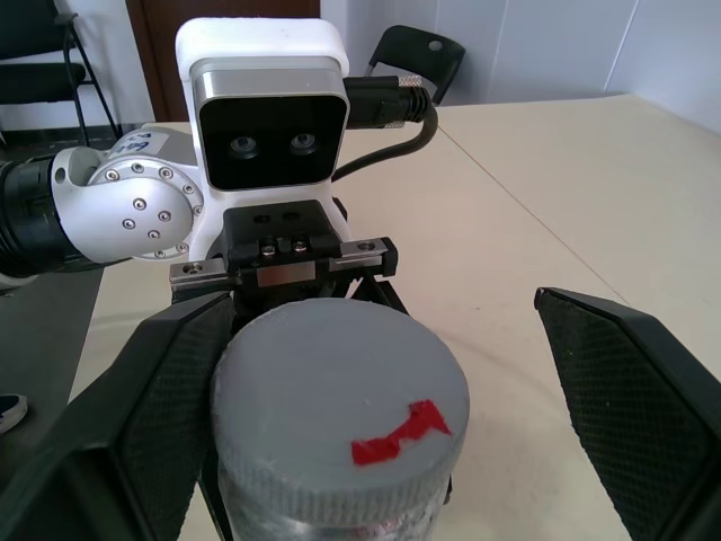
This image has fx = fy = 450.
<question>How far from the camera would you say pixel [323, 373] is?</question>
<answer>79mm</answer>
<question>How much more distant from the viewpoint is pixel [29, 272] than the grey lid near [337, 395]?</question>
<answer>150mm</answer>
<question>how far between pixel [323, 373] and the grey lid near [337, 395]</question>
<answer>5mm</answer>
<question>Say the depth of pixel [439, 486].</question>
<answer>71mm</answer>
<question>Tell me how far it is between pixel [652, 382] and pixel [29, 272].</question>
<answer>265mm</answer>
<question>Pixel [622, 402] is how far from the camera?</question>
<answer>72mm</answer>
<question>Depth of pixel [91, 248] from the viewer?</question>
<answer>216mm</answer>
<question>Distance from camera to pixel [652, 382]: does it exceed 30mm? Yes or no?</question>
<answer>Yes</answer>
